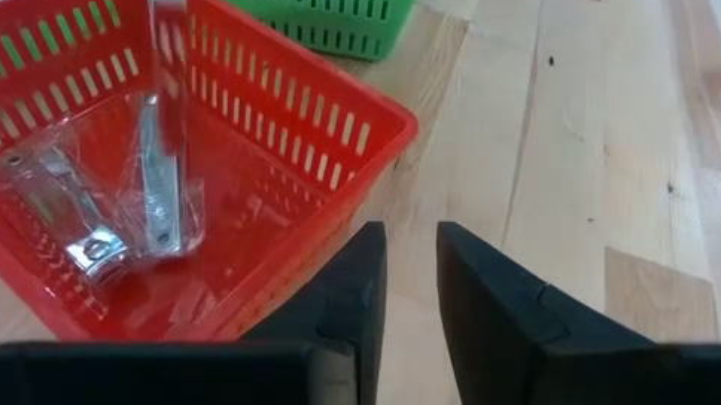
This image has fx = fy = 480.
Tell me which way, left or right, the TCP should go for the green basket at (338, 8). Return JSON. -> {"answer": "left"}
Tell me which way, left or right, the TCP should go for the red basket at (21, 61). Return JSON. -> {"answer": "left"}
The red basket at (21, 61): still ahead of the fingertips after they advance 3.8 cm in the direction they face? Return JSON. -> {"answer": true}
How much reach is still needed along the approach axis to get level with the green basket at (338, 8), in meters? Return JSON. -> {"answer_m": 0.154}
